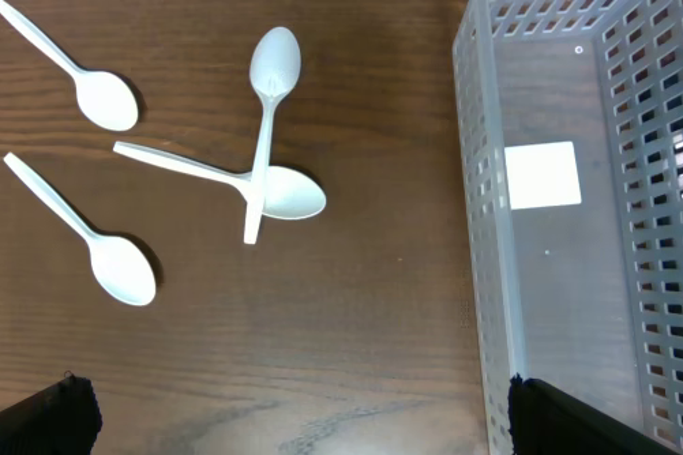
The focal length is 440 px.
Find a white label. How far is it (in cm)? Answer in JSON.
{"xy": [541, 164], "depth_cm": 31.3}
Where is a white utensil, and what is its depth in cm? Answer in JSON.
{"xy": [120, 264], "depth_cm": 32.0}
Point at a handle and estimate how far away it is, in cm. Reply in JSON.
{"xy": [38, 185], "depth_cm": 33.7}
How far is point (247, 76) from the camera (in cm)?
33.4
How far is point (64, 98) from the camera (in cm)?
34.3
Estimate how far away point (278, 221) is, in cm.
32.4
